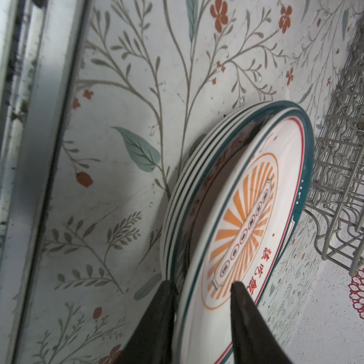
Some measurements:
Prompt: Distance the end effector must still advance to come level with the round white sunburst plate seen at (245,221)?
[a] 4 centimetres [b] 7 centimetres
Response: [b] 7 centimetres

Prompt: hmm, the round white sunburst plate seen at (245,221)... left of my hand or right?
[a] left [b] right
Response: [b] right

